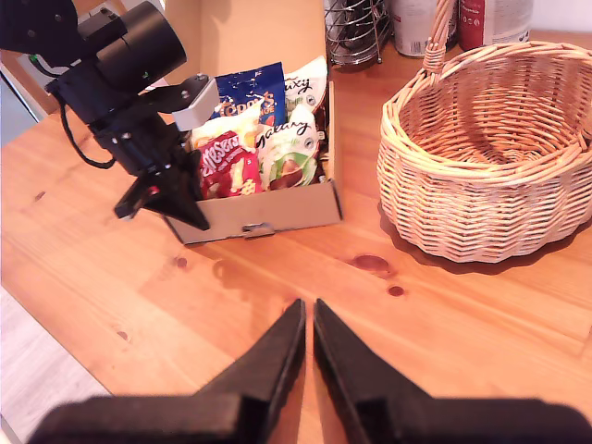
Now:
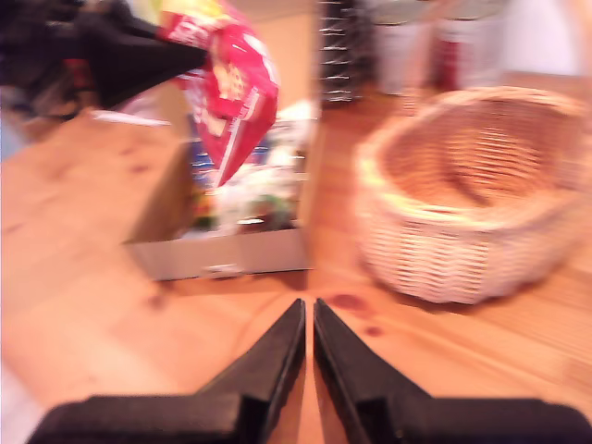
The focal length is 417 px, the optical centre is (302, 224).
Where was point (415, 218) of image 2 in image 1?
[439, 175]
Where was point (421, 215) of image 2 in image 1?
[444, 171]
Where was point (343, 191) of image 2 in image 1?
[367, 154]
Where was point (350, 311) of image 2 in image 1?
[372, 271]
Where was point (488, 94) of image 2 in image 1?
[515, 50]
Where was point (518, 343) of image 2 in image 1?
[541, 301]
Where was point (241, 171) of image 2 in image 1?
[264, 131]
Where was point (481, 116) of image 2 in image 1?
[507, 73]
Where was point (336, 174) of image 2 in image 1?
[357, 138]
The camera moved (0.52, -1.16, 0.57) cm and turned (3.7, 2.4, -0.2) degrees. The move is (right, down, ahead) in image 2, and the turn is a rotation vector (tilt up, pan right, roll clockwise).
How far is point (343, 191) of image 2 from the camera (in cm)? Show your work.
In image 1: (367, 154)
Lens distortion: small
Without the rotation = (367, 154) rotated by (-3.7, -2.4, 0.2) degrees = (349, 182)
Disparity in y = 182 - 191 = -9 px, too small to triangulate
Depth ≈ 54.9 cm
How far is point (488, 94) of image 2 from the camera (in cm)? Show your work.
In image 1: (515, 50)
Lens distortion: small
Without the rotation = (515, 50) rotated by (-3.7, -2.4, 0.2) degrees = (489, 85)
Disparity in y = 85 - 94 = -9 px, too small to triangulate
Depth ≈ 42.1 cm
